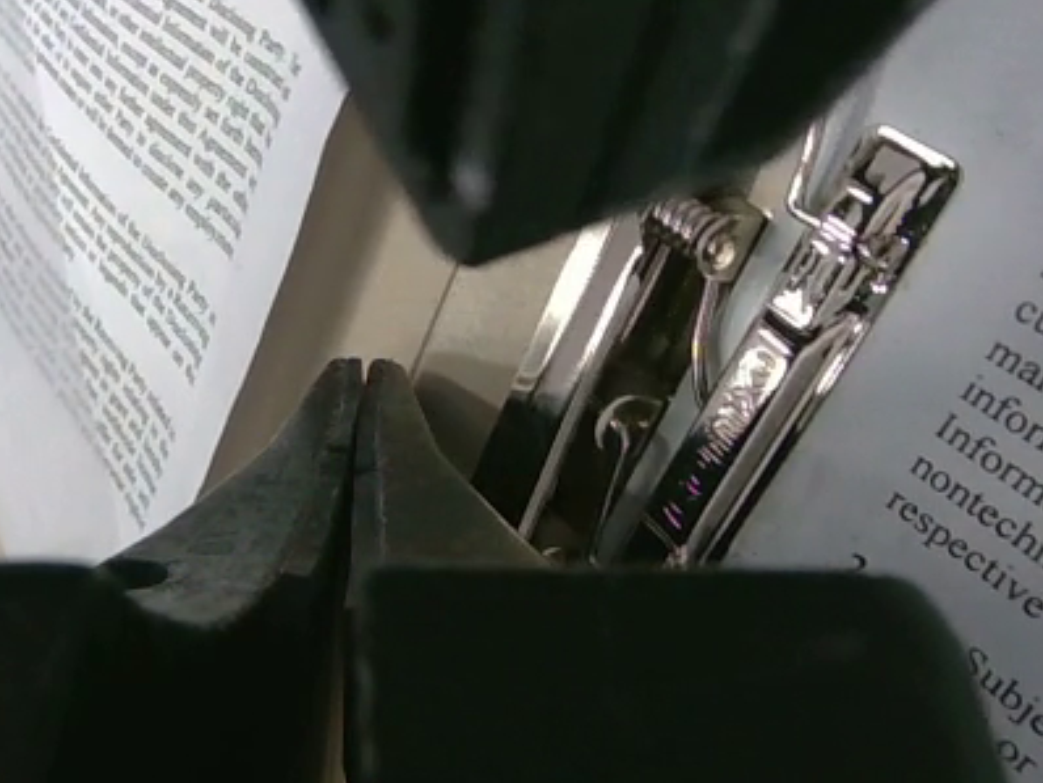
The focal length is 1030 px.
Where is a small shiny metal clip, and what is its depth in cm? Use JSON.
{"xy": [687, 498], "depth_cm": 11.8}
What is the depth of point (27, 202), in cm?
24.7
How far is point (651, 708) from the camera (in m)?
0.031
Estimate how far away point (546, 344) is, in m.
0.134
